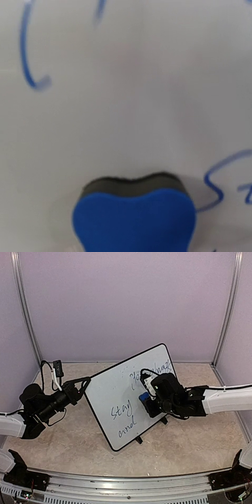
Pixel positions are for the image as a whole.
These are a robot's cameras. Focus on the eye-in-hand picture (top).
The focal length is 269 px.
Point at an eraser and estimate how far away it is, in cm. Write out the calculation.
Location: (134, 220)
Edge pixels: (73, 212), (195, 212)
Span in pixels = 195 - 73 = 122 px
Real span ~ 4.1 cm
Depth = focal length * real span / span in pixels = 269 * 4.1 / 122 = 9.0 cm
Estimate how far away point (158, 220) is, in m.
0.088
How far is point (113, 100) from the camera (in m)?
0.092
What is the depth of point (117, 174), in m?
0.099
